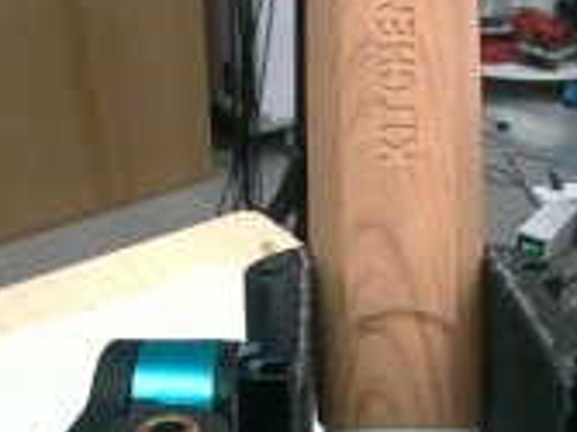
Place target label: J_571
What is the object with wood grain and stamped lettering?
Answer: A wooden handle
Check whether the wooden handle at (388, 164) lies at a greater depth than the point at (160, 326). Write 1 for yes and 0 for no.
Answer: 0
I want to know how far the point at (188, 15) is from the camera. Measure in feet.
Answer: about 6.9 feet
Q: distance between the point at (160, 326) and the wooden handle at (388, 164)? Measure in feet.
Answer: about 1.8 feet
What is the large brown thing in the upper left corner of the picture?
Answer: A cardboard box or panel
Tell me how far into the scene the point at (108, 216) sits, measured from the camera. Measure in feet.
Answer: about 7.0 feet
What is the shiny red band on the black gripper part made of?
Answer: The shiny band on the gripper is teal, not red, and it looks like metal.
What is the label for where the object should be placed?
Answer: The place target label is J_571.
